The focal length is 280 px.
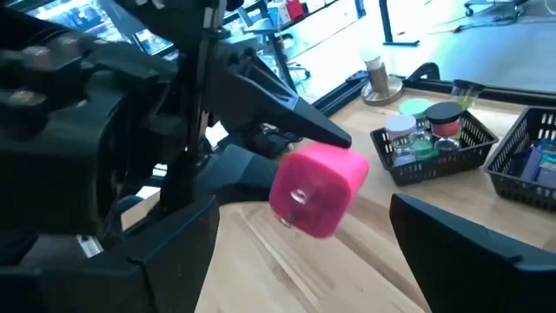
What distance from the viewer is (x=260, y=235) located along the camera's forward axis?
483 millimetres

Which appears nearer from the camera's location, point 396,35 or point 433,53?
point 433,53

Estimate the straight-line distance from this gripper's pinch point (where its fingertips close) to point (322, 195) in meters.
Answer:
0.015

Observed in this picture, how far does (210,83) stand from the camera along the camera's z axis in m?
0.129

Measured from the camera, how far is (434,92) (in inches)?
24.64

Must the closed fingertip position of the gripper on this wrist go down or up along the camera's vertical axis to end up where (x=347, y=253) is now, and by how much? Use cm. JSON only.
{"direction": "down", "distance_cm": 11.9}

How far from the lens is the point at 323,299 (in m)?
0.356

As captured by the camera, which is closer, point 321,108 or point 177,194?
point 177,194

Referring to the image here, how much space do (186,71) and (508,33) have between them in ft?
10.399

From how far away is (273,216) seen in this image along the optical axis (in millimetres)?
506

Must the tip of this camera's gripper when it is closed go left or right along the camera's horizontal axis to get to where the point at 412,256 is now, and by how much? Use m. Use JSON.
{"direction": "right", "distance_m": 0.032}

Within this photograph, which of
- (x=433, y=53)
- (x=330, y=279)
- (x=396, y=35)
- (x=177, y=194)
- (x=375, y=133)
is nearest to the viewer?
(x=177, y=194)

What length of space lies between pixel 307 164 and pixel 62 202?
0.096 metres

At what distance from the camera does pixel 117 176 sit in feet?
0.408

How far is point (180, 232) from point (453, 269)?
0.073 meters

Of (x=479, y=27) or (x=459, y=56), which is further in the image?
(x=479, y=27)

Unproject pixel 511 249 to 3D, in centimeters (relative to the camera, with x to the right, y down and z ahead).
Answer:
(5.2, 2.2, 6.4)

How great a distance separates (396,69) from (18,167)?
2.929 metres

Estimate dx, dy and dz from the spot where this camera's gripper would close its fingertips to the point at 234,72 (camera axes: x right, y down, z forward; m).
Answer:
(-0.034, -0.057, 0.022)

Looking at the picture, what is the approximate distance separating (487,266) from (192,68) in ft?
0.438

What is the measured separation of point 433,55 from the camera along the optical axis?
2590mm

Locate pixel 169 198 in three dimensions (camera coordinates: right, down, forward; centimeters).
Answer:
(-6.5, 2.5, 15.9)

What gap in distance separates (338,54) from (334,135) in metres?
3.547

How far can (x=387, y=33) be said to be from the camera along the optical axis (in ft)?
10.567

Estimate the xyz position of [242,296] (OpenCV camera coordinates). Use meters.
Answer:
(-0.059, 0.203, 0.400)

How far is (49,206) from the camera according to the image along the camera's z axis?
0.101 metres

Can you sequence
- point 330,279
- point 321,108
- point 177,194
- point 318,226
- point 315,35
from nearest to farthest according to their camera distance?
point 318,226 < point 177,194 < point 330,279 < point 321,108 < point 315,35
